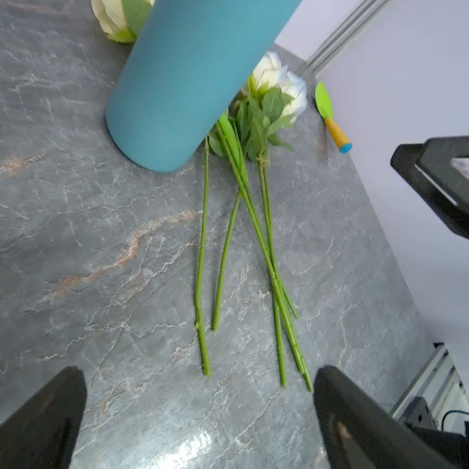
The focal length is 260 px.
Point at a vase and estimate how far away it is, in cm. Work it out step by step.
Location: (201, 46)
Edge pixels: (143, 29), (235, 94)
Size in the image = sqrt((235 - 143)^2 + (94 - 29)^2) = 113 px
Real size: about 8.5 cm
Distance from the camera = focal length * real size / size in the image = 260 * 8.5 / 113 = 19.6 cm
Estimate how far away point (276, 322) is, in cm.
31.0
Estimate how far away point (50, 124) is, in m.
0.242
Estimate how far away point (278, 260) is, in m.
0.354
